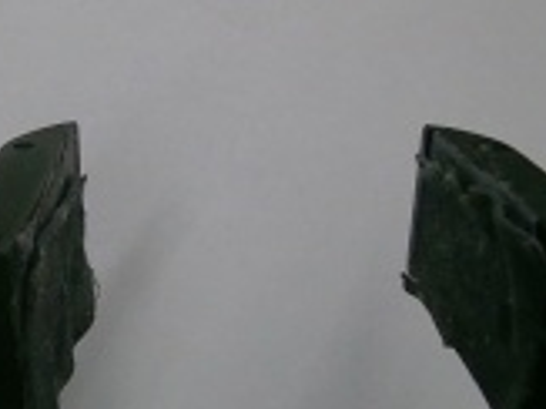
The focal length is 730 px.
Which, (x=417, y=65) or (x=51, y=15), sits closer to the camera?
(x=51, y=15)

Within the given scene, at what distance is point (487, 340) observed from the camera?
3.62 inches

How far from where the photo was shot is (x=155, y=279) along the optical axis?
15.4cm

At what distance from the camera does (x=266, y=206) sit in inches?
6.80

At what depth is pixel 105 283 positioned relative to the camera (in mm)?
149

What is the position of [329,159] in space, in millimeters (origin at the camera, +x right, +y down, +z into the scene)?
(14, -12, 186)

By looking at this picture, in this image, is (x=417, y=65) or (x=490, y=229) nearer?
(x=490, y=229)

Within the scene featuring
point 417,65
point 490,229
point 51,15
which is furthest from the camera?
point 417,65

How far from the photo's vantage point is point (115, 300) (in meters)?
0.148

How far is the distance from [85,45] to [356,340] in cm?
9.4

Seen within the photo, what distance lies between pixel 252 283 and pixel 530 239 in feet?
0.283

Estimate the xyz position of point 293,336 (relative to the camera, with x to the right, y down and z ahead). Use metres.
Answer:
(0.004, 0.028, 0.161)

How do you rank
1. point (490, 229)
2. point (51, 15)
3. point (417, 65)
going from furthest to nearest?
point (417, 65)
point (51, 15)
point (490, 229)

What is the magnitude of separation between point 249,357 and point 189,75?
0.233 ft

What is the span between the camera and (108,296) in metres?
0.148

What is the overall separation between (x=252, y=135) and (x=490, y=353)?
0.101 m

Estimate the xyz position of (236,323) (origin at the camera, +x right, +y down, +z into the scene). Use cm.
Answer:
(-0.8, 2.5, 15.7)

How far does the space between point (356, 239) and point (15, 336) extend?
11.8 cm

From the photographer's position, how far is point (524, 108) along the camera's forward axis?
0.726ft

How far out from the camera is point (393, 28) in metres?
0.216

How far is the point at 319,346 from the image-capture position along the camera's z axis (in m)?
0.162
